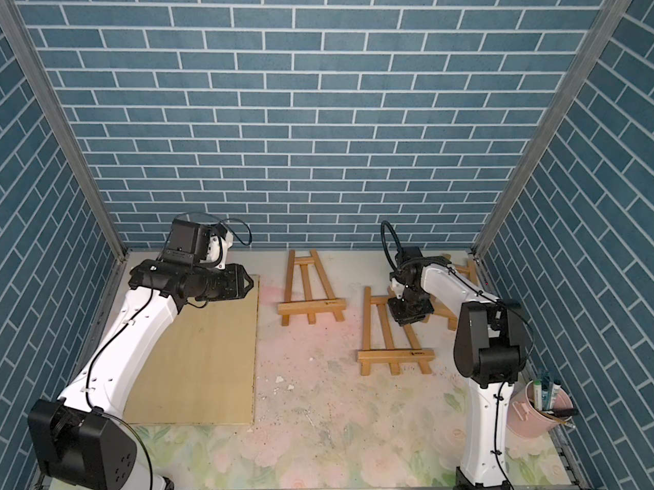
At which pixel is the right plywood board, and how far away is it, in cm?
(201, 370), 94.0 cm
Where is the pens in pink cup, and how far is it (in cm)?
(546, 390), 82.4 cm
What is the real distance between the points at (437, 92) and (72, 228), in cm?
97.8
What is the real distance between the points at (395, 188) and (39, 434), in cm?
99.8
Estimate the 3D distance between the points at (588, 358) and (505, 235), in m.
0.445
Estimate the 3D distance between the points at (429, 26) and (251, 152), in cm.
48.5
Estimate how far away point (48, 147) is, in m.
0.899
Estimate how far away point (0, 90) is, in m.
0.749
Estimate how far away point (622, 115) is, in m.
0.742
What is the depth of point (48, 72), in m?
0.848
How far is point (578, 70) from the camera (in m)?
0.826
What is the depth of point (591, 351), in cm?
81.9
